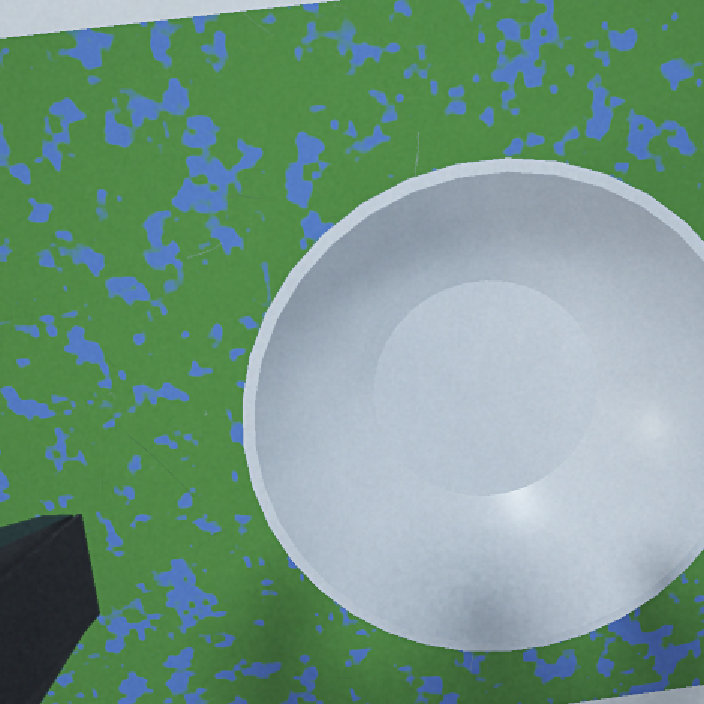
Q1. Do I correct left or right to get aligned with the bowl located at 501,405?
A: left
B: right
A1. B

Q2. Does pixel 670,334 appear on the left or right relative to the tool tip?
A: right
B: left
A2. A

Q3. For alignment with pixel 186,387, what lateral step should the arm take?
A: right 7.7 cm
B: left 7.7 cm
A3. B

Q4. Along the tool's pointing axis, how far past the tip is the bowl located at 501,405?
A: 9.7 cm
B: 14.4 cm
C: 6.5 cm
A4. A

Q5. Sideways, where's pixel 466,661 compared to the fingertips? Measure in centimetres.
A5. right 1.5 cm

